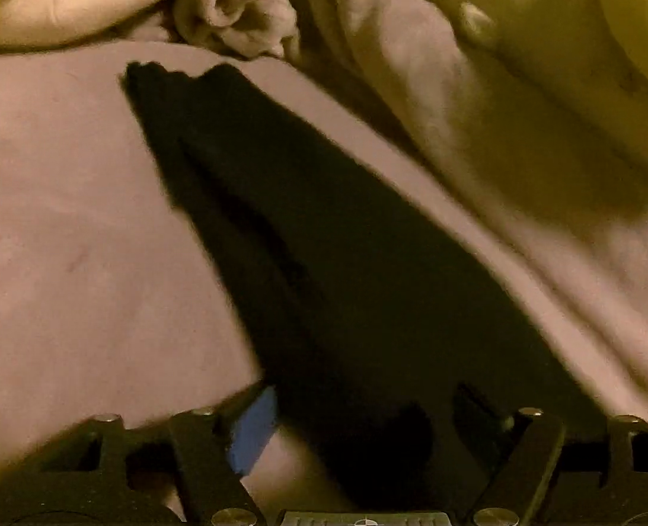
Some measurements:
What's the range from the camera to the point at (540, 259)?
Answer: It's about 0.348 m away.
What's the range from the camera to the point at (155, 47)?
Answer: It's about 0.292 m away.
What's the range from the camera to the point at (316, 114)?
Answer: It's about 0.335 m away.
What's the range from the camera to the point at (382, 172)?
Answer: It's about 0.321 m away.
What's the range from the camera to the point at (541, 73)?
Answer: It's about 0.350 m away.
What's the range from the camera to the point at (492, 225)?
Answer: It's about 0.360 m away.
